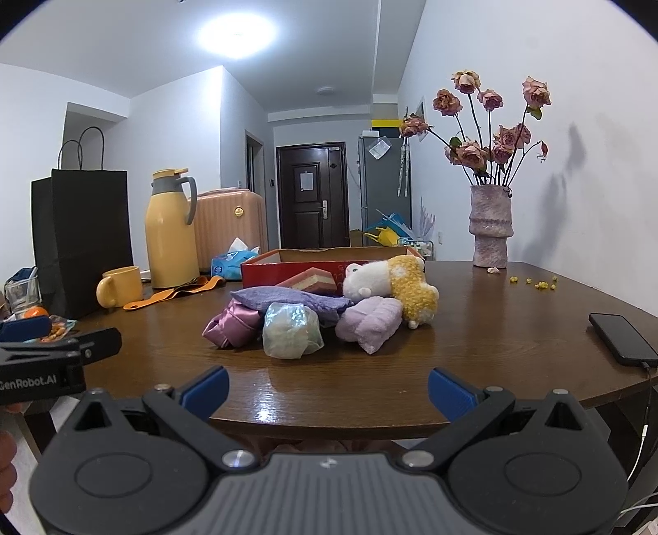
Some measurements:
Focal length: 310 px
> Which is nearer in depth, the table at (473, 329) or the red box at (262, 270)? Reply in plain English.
For the table at (473, 329) versus the red box at (262, 270), closer to the camera is the table.
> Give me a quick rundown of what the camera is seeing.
A dark brown table in a white-walled home holds a red box, soft bundled items, a plush toy, a yellow jug and mug, and a vase of flowers. A black gripper with blue pads is in the foreground. A suitcase, a fridge and a dark door are visible further back.
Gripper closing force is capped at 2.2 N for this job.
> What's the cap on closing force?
The closing force is capped at 2.2 N.
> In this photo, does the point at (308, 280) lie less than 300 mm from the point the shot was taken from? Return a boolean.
false
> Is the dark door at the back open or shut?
Shut
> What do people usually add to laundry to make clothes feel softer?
Fabric softener
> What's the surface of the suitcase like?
It has raised vertical ridges running down its shell.
